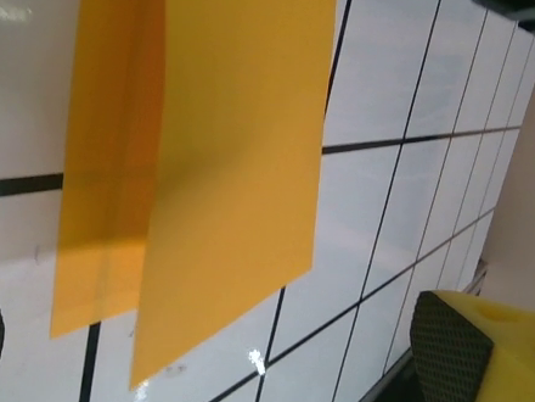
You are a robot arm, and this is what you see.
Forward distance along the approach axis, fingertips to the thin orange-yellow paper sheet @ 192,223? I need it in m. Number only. 0.043
